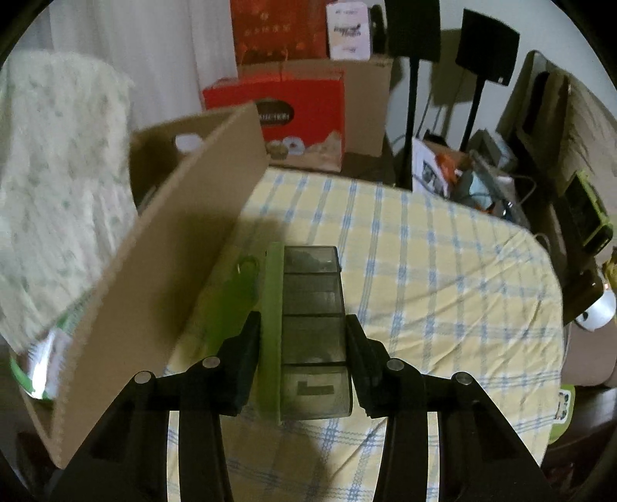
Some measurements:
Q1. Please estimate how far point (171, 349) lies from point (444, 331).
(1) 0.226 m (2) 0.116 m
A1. 1

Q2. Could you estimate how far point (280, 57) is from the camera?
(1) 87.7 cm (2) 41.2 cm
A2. 2

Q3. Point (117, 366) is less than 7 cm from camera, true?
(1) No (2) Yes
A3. 1

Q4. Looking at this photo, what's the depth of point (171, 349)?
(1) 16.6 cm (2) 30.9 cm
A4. 1

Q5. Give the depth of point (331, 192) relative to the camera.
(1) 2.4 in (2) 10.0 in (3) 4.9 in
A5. 2

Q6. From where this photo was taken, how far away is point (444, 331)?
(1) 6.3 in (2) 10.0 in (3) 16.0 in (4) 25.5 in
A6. 1

